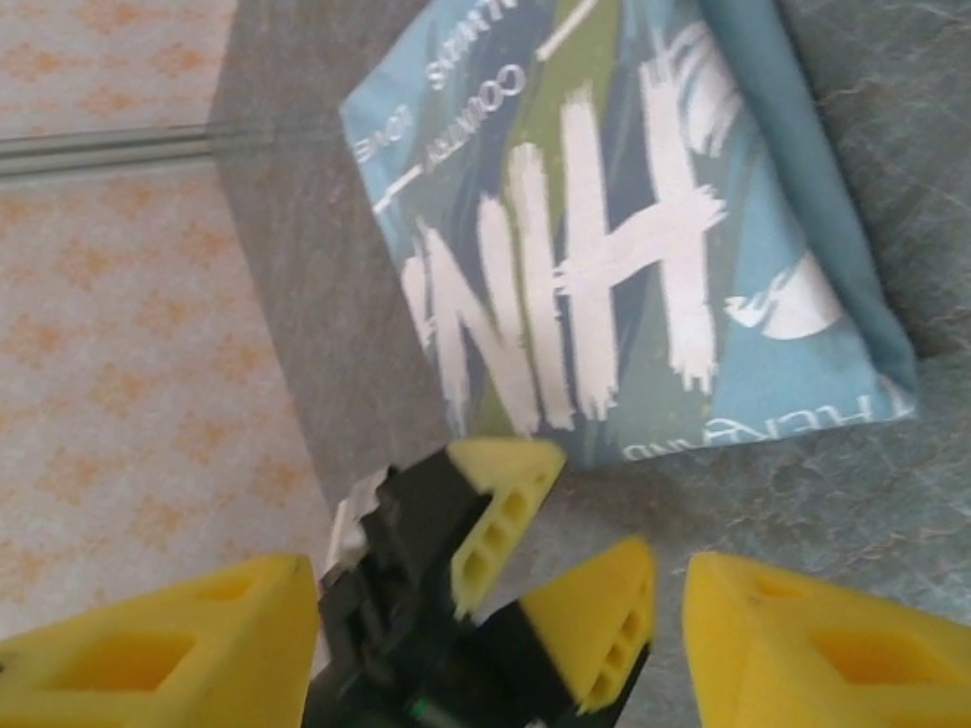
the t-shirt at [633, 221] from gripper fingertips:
16 centimetres
